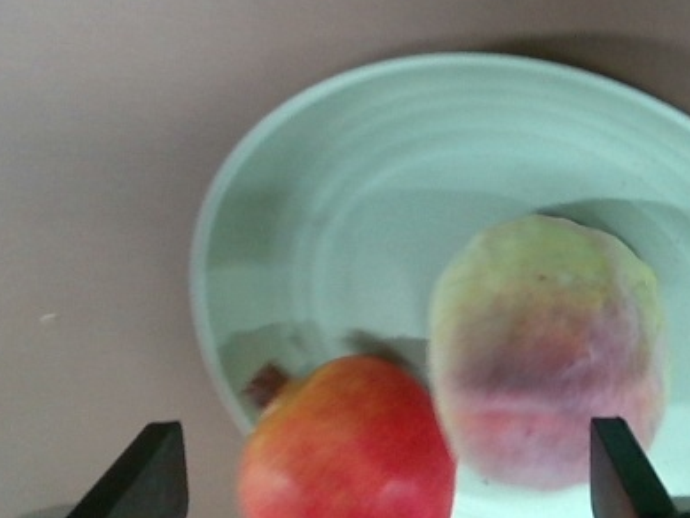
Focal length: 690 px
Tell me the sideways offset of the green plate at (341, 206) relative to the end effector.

2.2 cm left or so.

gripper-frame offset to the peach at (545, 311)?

Shift 4.3 cm right, 2.0 cm up and 3.2 cm forward.

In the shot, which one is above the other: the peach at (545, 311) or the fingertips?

In the shot, the peach at (545, 311) is above the fingertips.

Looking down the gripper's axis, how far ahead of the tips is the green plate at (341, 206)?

It's 9.5 cm.

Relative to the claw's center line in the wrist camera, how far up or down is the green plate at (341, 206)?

4.0 cm up.

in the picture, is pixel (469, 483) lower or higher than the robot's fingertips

In the picture, pixel (469, 483) appears lower than the robot's fingertips.

